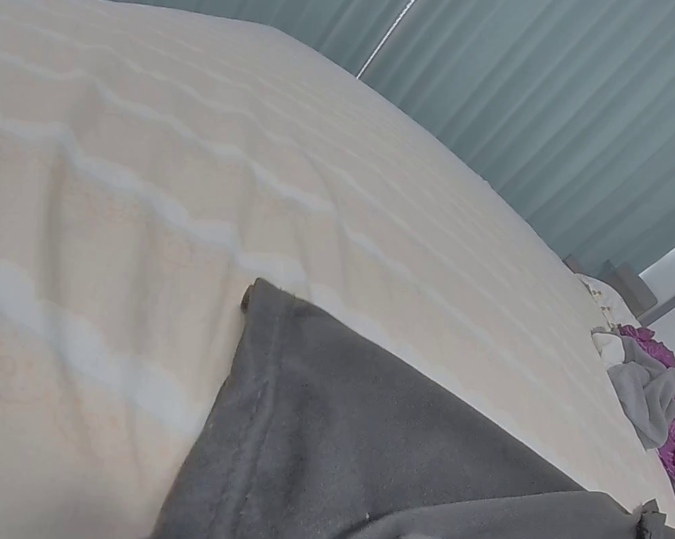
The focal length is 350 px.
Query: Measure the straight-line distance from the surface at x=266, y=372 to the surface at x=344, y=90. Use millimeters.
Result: About 742 mm.
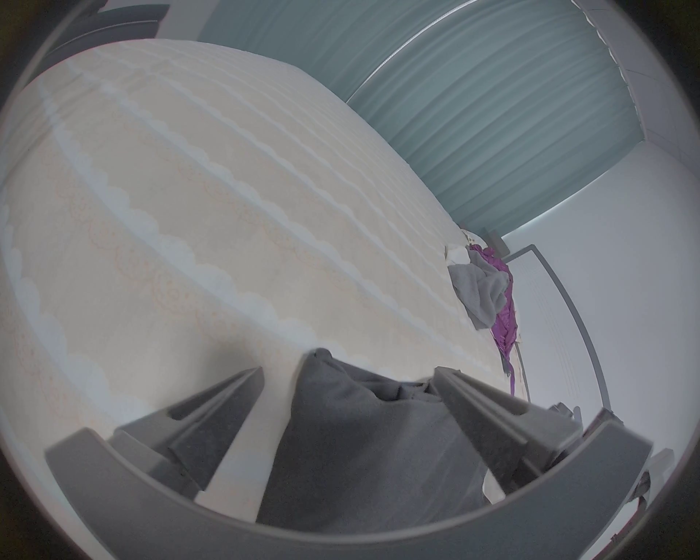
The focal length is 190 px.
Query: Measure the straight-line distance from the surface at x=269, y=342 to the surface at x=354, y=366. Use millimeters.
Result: About 58 mm.
